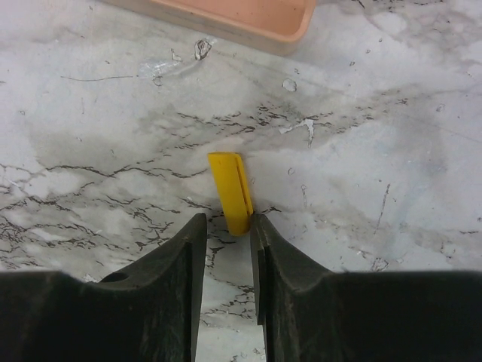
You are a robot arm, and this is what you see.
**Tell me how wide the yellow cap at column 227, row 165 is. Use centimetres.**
1.4 centimetres

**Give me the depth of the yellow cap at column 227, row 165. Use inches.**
5.4 inches

